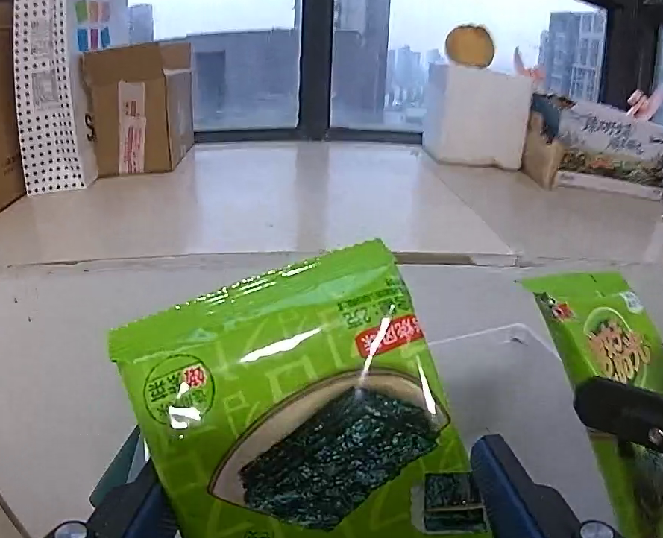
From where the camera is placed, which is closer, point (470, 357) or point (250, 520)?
point (250, 520)

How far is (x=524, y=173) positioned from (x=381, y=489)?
80.5 centimetres

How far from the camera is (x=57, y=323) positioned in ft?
1.39

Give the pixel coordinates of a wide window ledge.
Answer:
[268, 197]

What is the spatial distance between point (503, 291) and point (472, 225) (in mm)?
97

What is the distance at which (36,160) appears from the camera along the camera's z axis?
0.59 m

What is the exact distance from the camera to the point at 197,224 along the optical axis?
484mm

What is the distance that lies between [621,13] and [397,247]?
0.92 meters

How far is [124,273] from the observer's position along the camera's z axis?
0.41 metres

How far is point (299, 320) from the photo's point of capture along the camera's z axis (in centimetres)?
10.4

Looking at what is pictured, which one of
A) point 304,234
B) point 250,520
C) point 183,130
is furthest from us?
point 183,130

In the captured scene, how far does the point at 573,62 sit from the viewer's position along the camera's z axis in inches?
35.51

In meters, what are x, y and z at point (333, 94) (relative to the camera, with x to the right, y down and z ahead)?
(0.004, -0.368, 0.914)

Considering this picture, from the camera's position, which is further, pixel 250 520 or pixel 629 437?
pixel 629 437

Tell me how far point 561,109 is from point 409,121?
0.36m

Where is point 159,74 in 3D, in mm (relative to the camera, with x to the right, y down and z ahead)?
(-254, -296, 610)

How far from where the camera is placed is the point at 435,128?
2.565ft

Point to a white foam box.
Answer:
(473, 117)

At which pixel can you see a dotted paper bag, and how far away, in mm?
(44, 78), 537 mm

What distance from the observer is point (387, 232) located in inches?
18.98
